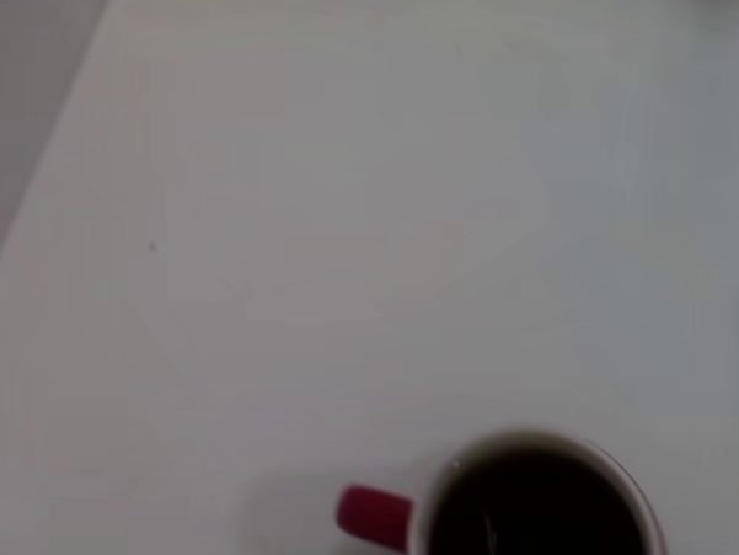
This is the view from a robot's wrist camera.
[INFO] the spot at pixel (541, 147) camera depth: 16.2 inches.
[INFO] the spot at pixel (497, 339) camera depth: 14.5 inches.
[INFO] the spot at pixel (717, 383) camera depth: 13.2 inches.
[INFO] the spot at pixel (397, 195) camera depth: 16.6 inches.
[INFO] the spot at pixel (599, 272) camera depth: 14.6 inches.
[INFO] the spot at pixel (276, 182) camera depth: 17.6 inches.
